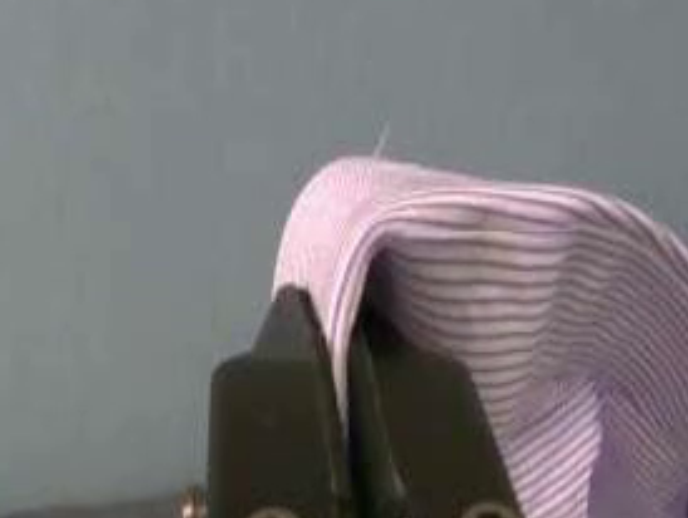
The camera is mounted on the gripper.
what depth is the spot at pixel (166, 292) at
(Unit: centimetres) Relative to the camera, the spot at pixel (166, 292) sits at a depth of 59.3cm.
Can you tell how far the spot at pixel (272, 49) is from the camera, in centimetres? The spot at pixel (272, 49) is at a depth of 53.8cm.
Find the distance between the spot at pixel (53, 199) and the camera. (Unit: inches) Looking through the camera, the spot at pixel (53, 199) is about 21.7in away.
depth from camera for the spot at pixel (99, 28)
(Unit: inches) The camera is separated from the spot at pixel (99, 28) by 20.3in.
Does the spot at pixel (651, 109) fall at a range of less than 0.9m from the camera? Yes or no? Yes
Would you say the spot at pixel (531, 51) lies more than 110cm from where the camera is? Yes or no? No
